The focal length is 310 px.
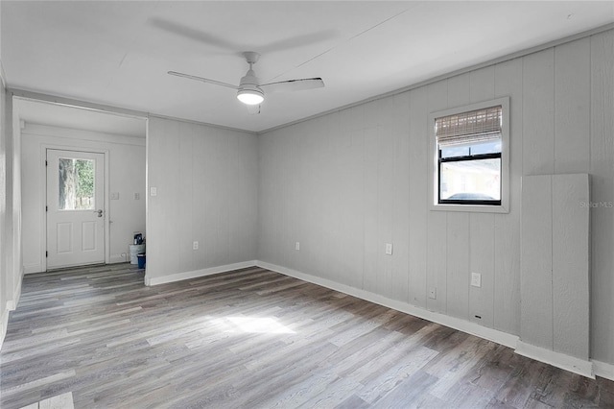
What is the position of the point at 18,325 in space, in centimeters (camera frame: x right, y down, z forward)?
(-286, 121, 309)

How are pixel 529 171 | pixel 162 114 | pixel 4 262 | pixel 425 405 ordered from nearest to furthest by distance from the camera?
pixel 425 405
pixel 529 171
pixel 4 262
pixel 162 114

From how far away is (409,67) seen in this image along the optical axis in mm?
2934

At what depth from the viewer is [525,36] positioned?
93.6 inches

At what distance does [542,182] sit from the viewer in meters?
2.45

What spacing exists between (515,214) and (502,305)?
0.82 m

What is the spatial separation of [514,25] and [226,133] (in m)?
4.27

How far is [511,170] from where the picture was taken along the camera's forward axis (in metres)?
2.69

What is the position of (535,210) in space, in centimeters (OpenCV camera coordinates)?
(183, 5, 248)

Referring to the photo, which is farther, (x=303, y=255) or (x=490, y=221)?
(x=303, y=255)

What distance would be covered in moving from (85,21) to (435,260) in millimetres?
3580

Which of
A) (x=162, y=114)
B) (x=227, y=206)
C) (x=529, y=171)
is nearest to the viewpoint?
(x=529, y=171)

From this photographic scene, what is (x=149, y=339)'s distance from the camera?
9.27ft

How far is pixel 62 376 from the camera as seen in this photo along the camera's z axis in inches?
88.3

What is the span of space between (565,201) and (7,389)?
418 cm

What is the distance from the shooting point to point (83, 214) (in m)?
5.77

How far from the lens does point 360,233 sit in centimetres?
404

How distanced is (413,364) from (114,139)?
6298 mm

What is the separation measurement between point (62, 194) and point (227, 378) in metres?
5.24

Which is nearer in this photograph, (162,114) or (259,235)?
(162,114)

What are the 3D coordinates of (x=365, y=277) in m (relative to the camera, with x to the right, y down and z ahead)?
(0.74, 0.94, 3.97)

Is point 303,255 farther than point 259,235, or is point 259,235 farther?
point 259,235

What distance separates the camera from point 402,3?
1.97 meters
